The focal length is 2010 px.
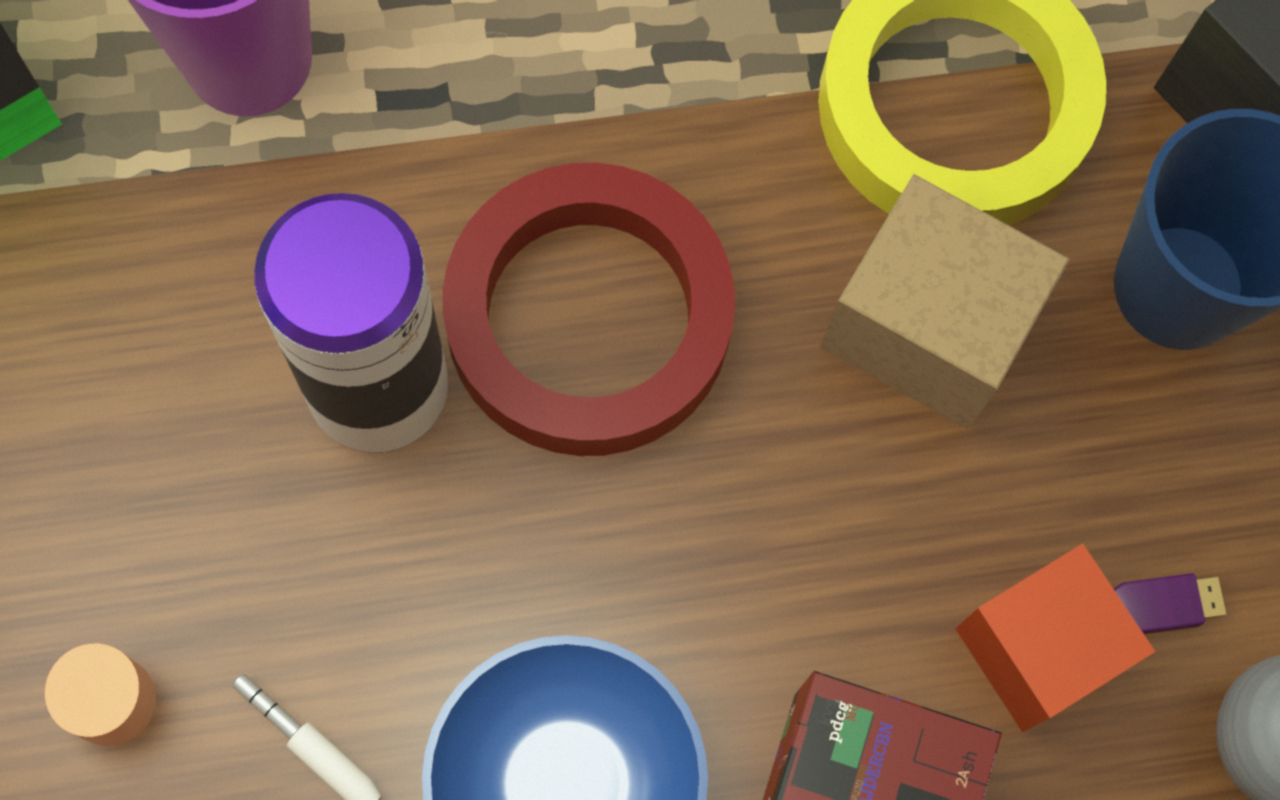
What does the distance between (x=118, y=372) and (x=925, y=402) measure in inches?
11.94

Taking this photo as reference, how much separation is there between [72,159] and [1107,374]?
1.334ft

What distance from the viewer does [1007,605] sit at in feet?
2.280

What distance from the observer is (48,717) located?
71.8cm

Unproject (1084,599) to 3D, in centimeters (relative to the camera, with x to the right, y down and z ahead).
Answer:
(15.4, 6.9, 69.6)

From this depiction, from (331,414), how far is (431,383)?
1.44 inches

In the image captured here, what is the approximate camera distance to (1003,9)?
2.585 ft

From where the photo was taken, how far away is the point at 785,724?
0.725m

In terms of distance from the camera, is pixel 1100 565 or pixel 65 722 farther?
pixel 1100 565

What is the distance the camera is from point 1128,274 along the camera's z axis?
74.2 cm

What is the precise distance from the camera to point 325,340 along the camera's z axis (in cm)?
62.1

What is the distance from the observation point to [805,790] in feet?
2.156

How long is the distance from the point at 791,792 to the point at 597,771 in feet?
0.285

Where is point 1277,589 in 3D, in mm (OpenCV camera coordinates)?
(236, 70, 745)

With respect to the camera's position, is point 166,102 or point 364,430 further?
point 166,102

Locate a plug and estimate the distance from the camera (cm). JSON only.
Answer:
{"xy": [311, 746], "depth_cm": 70.7}

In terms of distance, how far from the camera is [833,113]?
76.5 cm
